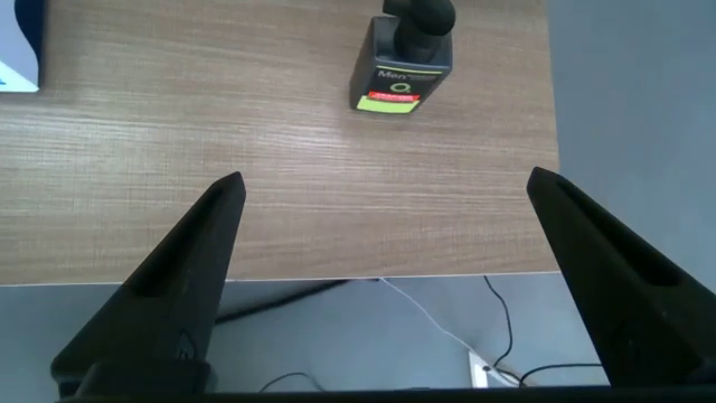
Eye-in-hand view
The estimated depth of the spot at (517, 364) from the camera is 105cm.
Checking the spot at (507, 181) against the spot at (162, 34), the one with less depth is the spot at (162, 34).
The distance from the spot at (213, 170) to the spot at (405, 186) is 17cm.
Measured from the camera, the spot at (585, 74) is 122cm away.
